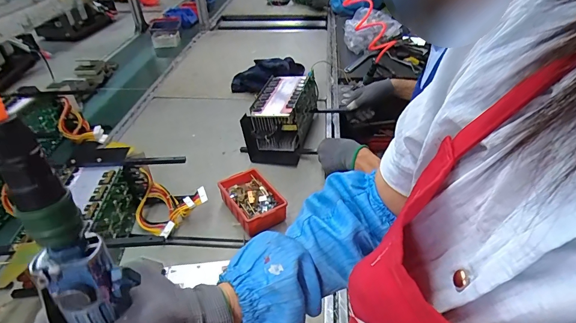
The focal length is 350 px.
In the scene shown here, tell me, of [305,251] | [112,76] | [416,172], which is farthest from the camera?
[112,76]

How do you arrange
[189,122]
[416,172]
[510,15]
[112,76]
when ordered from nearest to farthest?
[510,15]
[416,172]
[189,122]
[112,76]

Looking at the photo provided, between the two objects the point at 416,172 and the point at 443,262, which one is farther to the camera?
the point at 416,172

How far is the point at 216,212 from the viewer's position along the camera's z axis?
0.778m

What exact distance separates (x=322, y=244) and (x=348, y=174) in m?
0.079

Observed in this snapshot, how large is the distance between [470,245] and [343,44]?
56.94 inches

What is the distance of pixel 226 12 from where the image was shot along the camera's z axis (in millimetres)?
2358

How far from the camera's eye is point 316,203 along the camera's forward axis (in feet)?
1.275

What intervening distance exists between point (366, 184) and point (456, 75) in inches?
5.63

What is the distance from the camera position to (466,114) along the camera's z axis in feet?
0.728

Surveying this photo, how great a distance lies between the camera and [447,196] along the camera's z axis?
8.24 inches

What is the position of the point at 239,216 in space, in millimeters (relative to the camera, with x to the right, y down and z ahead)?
(-101, 115, 732)

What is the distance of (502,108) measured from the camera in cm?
19.4

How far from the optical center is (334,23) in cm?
190.1

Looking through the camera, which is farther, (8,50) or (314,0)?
(314,0)

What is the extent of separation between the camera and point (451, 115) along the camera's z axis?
0.228 metres

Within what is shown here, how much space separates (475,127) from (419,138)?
6.2 centimetres

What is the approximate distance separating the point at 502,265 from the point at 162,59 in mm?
1745

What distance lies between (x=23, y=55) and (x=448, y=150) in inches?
83.15

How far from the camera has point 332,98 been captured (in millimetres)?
1202

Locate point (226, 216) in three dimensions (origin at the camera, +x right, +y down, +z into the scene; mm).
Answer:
(-134, 120, 762)

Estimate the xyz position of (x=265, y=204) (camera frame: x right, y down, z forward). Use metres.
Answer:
(-0.047, 0.090, 0.733)

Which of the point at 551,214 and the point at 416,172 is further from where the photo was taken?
the point at 416,172
